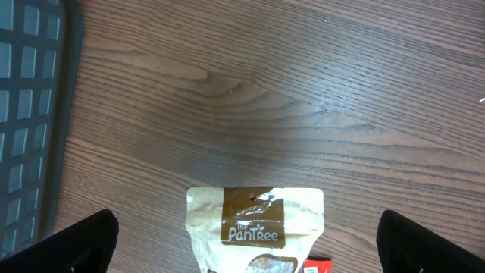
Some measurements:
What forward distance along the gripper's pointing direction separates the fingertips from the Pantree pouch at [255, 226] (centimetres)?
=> 12.9 centimetres in the pointing direction.
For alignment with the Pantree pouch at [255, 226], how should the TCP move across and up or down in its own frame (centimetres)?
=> You'd move 1.3 centimetres to the right and 13.5 centimetres down.
